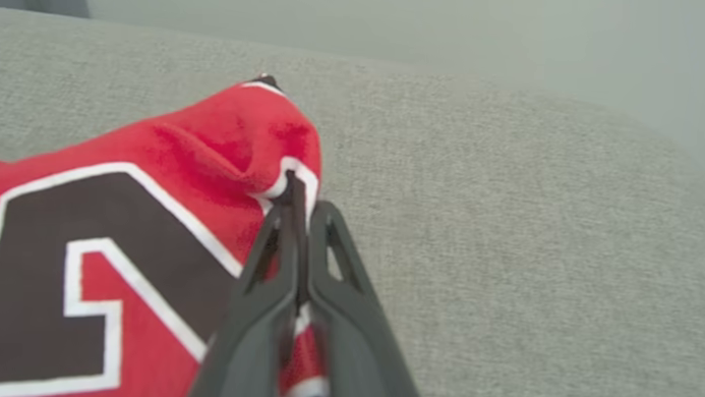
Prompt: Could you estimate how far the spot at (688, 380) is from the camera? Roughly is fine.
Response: about 20 cm

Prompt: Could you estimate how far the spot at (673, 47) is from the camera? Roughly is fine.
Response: about 58 cm

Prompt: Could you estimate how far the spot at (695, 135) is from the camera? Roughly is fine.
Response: about 68 cm

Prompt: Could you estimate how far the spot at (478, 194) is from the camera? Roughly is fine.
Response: about 23 cm

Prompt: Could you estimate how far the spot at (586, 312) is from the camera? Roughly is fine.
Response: about 20 cm

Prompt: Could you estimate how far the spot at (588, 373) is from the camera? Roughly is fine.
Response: about 19 cm

